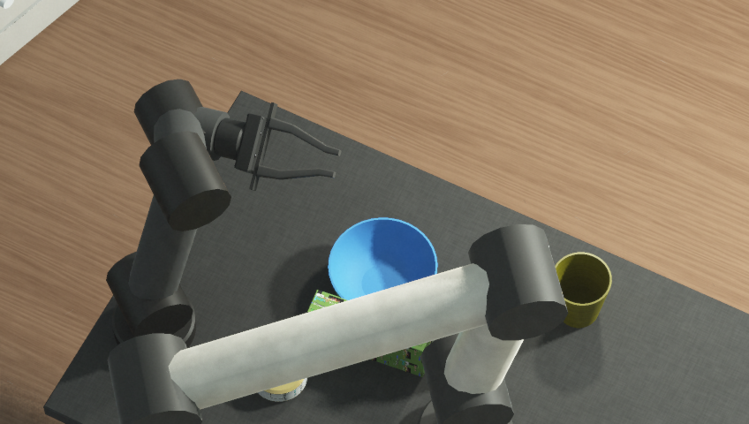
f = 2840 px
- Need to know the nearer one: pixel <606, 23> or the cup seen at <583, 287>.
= cup seen at <583, 287>
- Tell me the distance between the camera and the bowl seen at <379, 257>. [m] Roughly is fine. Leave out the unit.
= 4.4
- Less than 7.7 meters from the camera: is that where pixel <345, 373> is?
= Yes.
